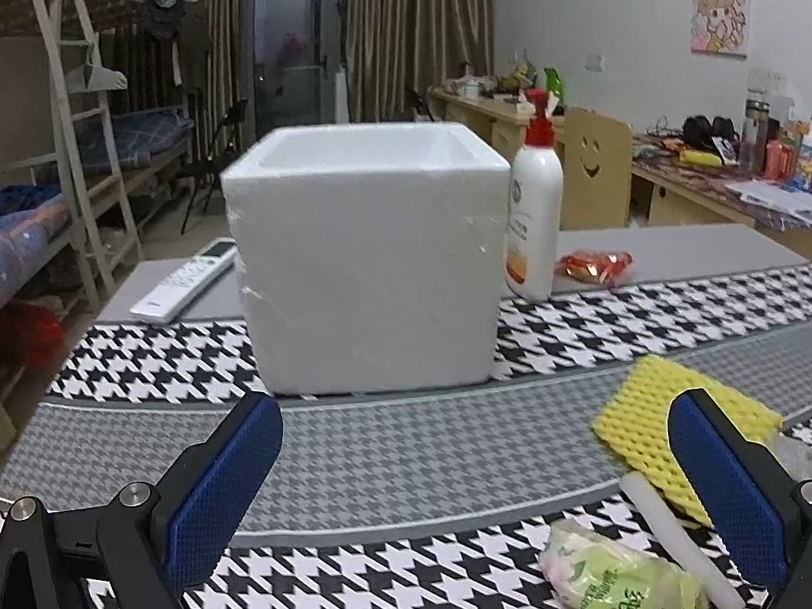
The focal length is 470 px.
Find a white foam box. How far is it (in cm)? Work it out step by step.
Location: (370, 234)
Edge pixels: (239, 264), (502, 251)
Size in the image = √((502 − 239)² + (264 − 251)²) = 263 px
Real size ≈ 15.8 cm
Depth = focal length × real size ÷ size in the image = 470 × 15.8 ÷ 263 = 28.2 cm
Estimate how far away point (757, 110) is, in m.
1.088
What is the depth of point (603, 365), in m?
0.348
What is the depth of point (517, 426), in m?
0.286
